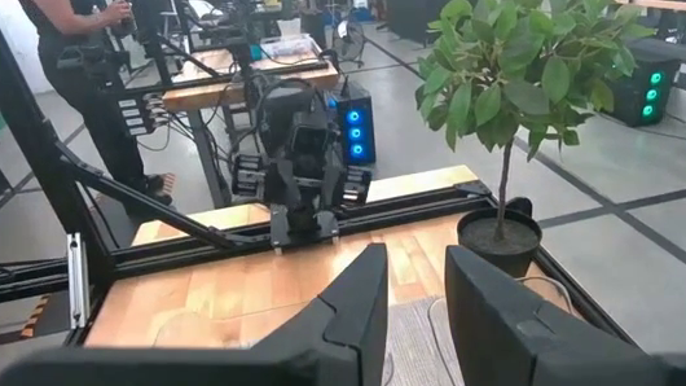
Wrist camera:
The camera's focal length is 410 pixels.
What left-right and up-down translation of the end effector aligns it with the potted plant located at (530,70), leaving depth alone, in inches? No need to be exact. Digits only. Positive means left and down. [-6, -1]
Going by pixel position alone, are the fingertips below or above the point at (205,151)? below
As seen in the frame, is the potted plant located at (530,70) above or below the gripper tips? above
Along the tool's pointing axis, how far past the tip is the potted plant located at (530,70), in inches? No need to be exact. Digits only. 13
